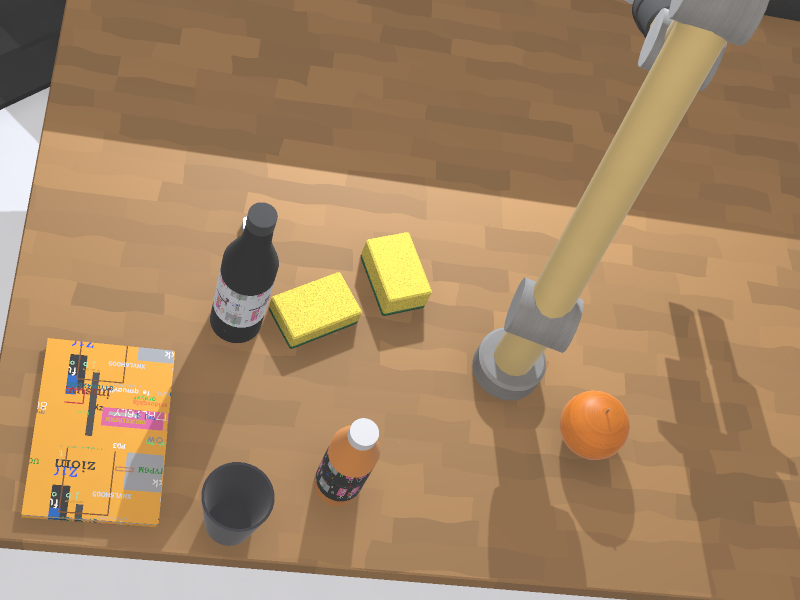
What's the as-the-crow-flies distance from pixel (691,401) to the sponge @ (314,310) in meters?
0.48 meters
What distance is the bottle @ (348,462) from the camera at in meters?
1.29 meters
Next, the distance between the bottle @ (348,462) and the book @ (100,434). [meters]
0.28 meters
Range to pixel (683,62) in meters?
1.14 meters
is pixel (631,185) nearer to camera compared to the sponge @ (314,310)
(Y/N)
Y
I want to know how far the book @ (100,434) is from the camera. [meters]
1.35 meters
